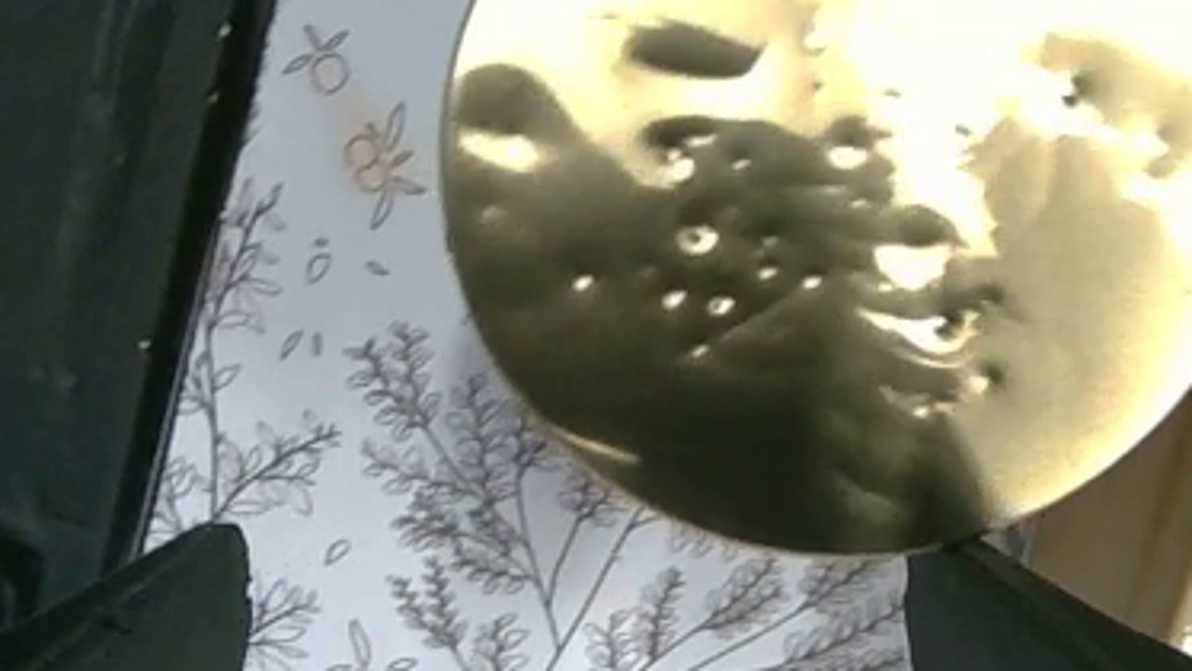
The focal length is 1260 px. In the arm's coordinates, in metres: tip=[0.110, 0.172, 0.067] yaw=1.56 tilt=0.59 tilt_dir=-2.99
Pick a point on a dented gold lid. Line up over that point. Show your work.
Dented gold lid: at (864, 123)
Where the gripper would land: (618, 405)
Gap right in the image: about 0.029 m
Gap up in the image: about 0.051 m
Image right, in the arm's axes = (cos(yaw), sin(yaw)) = (cos(1.56), sin(1.56)) = (0.011, 1.000)
Image up, in the arm's axes = (-sin(yaw), cos(yaw)) = (-1.000, 0.011)
Move = gap right * image right + gap up * image up = 0.029 * (0.011, 1.000) + 0.051 * (-1.000, 0.011) = (-0.051, 0.030) m
Target = tip + move = (0.110, 0.172) + (-0.051, 0.030) = (0.059, 0.202) m
Distance to move = sqrt((-0.051)^2 + 0.030^2) = 0.059 m
Already lined up (within 0.02 m)? 0.059 >= 0.02, so no
